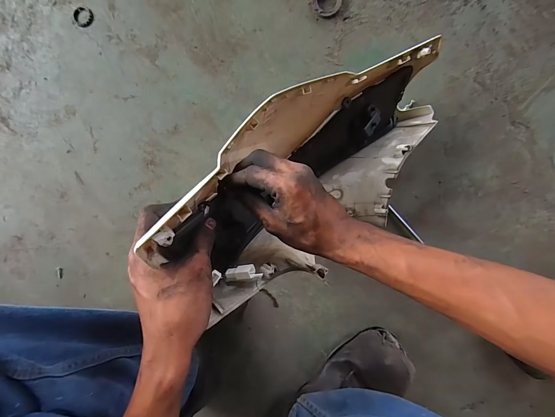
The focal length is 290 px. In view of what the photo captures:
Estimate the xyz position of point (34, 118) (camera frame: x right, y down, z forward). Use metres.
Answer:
(-0.462, -0.170, 0.558)

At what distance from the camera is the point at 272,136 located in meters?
0.426

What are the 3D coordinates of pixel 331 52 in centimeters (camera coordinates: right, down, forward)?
(9.3, -27.0, 50.7)

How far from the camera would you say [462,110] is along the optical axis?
490 mm

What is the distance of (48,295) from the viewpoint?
0.558 meters

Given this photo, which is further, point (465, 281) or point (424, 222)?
point (424, 222)

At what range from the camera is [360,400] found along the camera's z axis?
1.285 ft

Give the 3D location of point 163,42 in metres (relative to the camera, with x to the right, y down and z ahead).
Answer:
(-0.208, -0.302, 0.535)

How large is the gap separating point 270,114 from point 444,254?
0.841 feet

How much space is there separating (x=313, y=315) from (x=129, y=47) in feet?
1.942

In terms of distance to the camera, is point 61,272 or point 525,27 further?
point 61,272

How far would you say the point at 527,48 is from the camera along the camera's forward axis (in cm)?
48.4

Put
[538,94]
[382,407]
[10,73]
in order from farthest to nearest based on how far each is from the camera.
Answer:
[10,73] → [538,94] → [382,407]

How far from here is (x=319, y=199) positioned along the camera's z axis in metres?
0.278

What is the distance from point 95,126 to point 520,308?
66.0 cm

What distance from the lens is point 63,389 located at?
0.257m

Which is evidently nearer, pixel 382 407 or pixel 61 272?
pixel 382 407

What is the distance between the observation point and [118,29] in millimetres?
541

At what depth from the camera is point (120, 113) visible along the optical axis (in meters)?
0.542

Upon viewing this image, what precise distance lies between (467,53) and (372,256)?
0.441 meters

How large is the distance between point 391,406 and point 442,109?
44.8 cm

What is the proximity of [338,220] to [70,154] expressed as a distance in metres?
0.533

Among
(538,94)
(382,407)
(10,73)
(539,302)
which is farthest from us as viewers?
(10,73)
